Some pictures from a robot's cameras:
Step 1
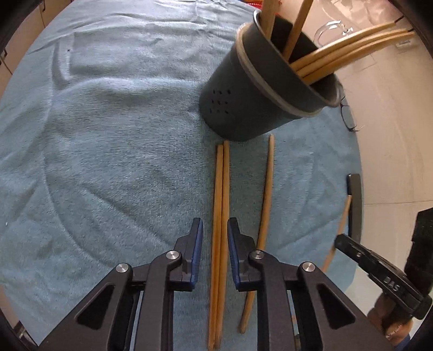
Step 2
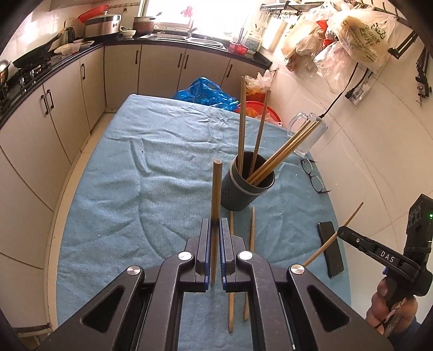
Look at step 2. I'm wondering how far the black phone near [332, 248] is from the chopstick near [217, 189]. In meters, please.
0.426
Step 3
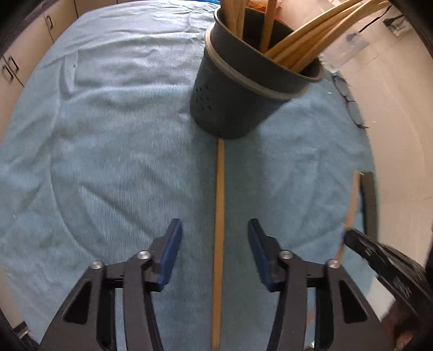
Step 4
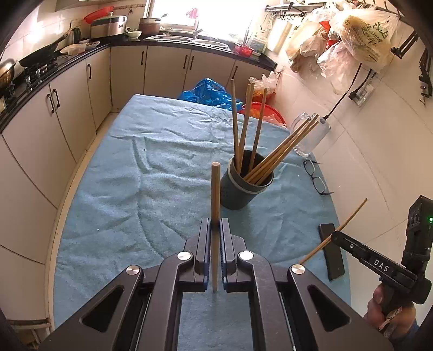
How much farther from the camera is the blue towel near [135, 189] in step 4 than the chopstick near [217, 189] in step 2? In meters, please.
0.169
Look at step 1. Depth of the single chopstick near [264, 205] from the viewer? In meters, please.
0.164
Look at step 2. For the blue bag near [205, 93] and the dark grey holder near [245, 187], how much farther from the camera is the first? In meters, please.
0.539
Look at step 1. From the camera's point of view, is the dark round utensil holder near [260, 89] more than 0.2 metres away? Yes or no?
no
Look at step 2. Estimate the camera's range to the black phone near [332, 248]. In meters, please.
0.346
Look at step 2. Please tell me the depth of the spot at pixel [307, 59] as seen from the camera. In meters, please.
0.659
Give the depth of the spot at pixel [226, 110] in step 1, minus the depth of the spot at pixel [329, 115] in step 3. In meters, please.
-0.103
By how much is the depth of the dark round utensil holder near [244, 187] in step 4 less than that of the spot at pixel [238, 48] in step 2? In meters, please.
0.812
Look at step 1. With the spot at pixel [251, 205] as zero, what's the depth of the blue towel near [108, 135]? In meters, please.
-0.045
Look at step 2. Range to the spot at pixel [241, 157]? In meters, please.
0.285
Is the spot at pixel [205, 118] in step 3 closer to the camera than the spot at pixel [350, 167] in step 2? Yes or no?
yes
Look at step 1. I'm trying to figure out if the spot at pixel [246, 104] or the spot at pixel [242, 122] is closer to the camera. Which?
spot at pixel [246, 104]
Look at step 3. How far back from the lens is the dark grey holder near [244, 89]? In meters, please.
0.086
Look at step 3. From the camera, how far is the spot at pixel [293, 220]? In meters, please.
0.162
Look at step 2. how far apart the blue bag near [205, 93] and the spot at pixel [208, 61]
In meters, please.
0.570
